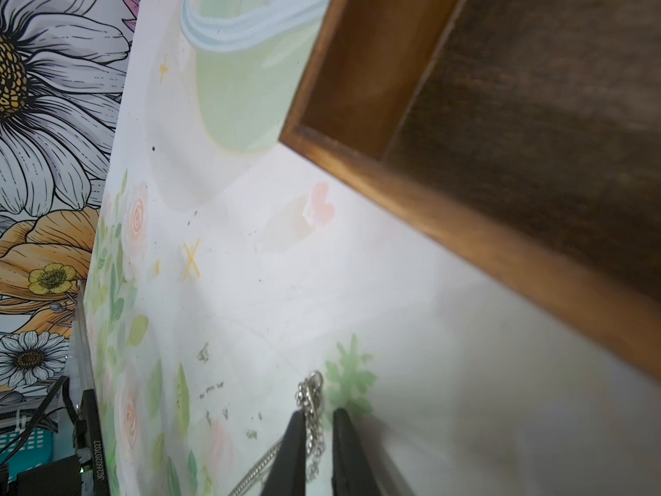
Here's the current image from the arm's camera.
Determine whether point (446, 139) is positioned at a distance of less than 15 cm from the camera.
yep
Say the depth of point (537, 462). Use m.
0.065 m
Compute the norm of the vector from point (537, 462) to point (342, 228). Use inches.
3.2 in
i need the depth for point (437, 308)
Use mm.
82 mm
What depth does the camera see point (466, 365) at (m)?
0.076 m
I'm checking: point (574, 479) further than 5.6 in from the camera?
nope
